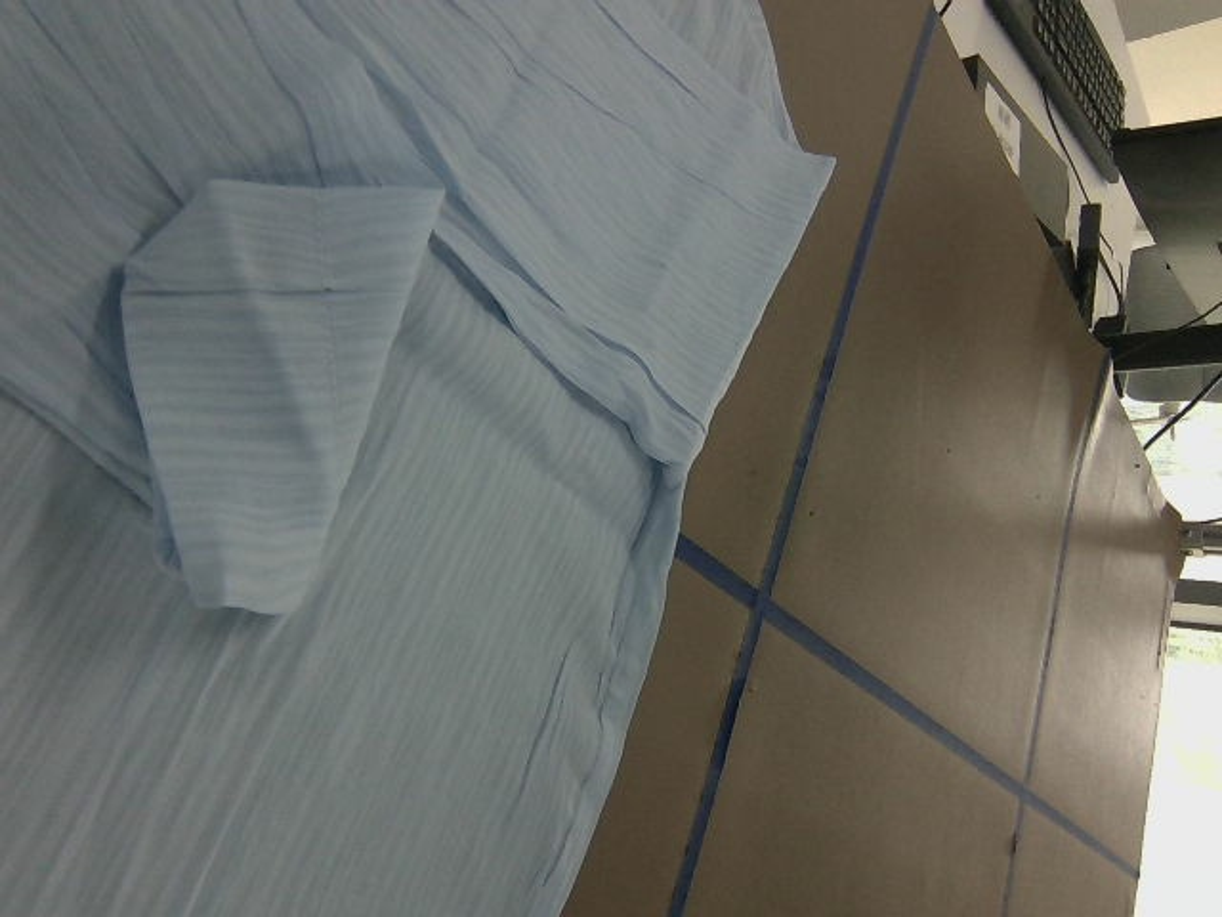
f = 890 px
**If the turned cuff at x=268, y=383 is towed to the right on screen, is it being pulled toward the blue tape lines at x=764, y=595?**
Yes

**Suppose a depth sensor's output is colored so far things are bright and near things are dark. Which of the turned cuff at x=268, y=383 or the blue tape lines at x=764, y=595 shows up brighter?**
The blue tape lines

**If a lamp at the camera lit two equally pale objects, which would get less light, the blue tape lines at x=764, y=595 or the turned cuff at x=268, y=383?**
The blue tape lines

